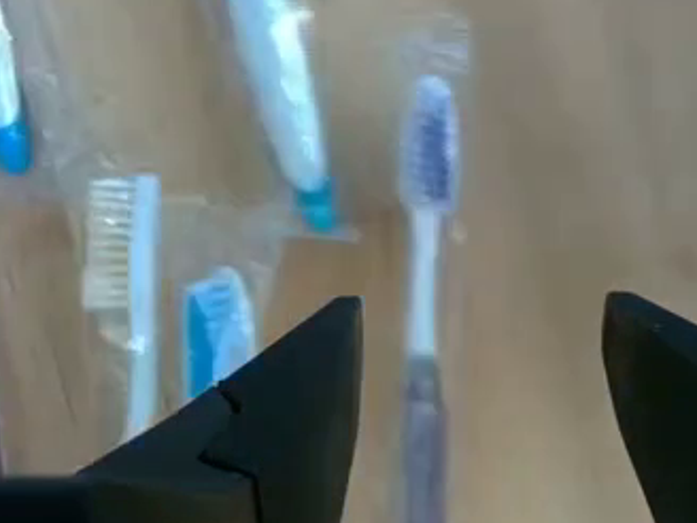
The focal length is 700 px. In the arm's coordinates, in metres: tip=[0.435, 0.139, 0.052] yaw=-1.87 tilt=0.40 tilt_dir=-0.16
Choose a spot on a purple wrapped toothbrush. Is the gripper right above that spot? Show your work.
Purple wrapped toothbrush: pixel (423, 262)
Spot straight below the gripper: (488, 297)
Offset right in the image ≈ -0.015 m
Offset up in the image ≈ 0.008 m
Image right, in the arm's axes = (cos(yaw), sin(yaw)) = (cos(-1.87), sin(-1.87)) = (-0.295, -0.956)
Image up, in the arm's axes = (-sin(yaw), cos(yaw)) = (0.956, -0.295)
Move = offset right × image right + offset up × image up = -0.015 × (-0.295, -0.956) + 0.008 × (0.956, -0.295) = (0.012, 0.012) m
Goal = tip + move = (0.435, 0.139) + (0.012, 0.012) = (0.447, 0.151) m
Distance to move = √(0.012² + 0.012²) = 0.017 m
Lined up (within 0.02 m)? 0.017 < 0.02, so yes
